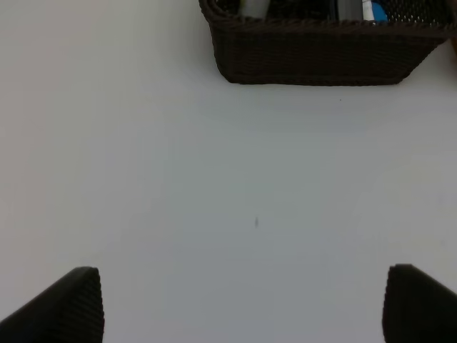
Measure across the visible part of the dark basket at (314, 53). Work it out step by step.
Real size ~ 25.0 cm
Edge pixels: (212, 43), (443, 43)
Size in pixels = 443 - 212 = 231 px
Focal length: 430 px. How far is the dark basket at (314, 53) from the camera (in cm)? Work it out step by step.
Depth = focal length * real size / size in pixels = 430 * 25.0 / 231 = 46.5 cm
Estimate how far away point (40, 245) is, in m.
0.370
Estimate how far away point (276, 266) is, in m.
0.387
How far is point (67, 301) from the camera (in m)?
0.100
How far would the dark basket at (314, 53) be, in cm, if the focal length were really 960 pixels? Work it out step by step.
Depth = focal length * real size / size in pixels = 960 * 25.0 / 231 = 103.9 cm
